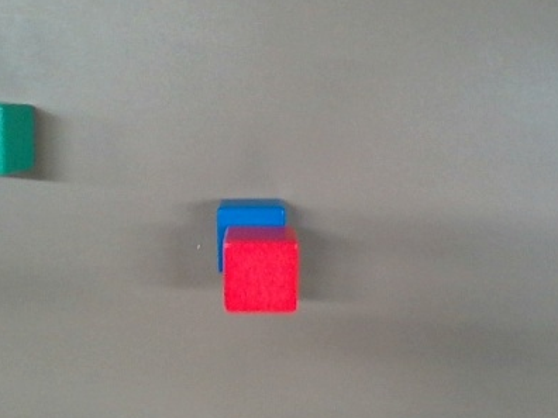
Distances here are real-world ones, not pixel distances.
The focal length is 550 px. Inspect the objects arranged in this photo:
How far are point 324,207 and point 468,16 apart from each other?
7.17 inches

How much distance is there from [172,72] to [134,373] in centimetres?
25.5

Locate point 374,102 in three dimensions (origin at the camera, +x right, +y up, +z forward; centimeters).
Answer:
(7.5, 8.3, 43.5)

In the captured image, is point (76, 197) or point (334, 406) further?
point (334, 406)

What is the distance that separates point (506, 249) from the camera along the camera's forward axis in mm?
456

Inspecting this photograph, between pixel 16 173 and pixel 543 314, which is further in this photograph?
pixel 543 314

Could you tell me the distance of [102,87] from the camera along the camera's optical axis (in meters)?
0.428

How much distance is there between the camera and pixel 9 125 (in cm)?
39.5

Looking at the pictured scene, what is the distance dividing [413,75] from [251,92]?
12.6 cm

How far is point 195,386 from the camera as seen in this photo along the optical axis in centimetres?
47.1

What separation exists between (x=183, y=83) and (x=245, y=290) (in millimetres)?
178

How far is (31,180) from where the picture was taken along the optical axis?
439 millimetres

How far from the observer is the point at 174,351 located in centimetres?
46.5

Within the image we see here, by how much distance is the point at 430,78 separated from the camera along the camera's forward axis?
0.433 meters

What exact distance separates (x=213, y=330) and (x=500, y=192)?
26.7cm

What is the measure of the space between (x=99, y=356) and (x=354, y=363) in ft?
0.730

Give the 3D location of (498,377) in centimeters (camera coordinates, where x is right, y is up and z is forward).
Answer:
(19.8, -15.3, 47.6)

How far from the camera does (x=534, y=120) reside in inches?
17.30

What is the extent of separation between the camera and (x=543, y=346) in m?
0.472

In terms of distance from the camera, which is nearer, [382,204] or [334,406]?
[382,204]

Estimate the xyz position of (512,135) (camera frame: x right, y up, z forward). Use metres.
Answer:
(0.188, 0.059, 0.441)
